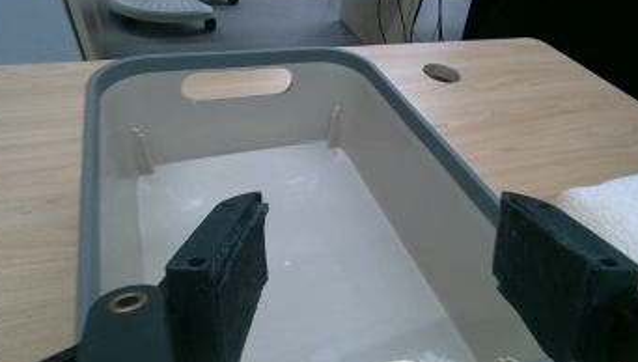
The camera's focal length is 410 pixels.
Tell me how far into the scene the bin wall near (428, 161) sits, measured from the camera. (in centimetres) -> That's 25.6 centimetres.
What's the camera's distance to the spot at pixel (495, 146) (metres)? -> Around 0.406 metres.
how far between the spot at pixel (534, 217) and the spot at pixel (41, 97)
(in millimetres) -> Straight line: 439 millimetres.
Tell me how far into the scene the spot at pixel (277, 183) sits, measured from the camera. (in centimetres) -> Close to 33.1 centimetres.
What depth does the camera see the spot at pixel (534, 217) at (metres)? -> Estimated at 0.083 metres.
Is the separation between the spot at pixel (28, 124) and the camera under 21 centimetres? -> No.
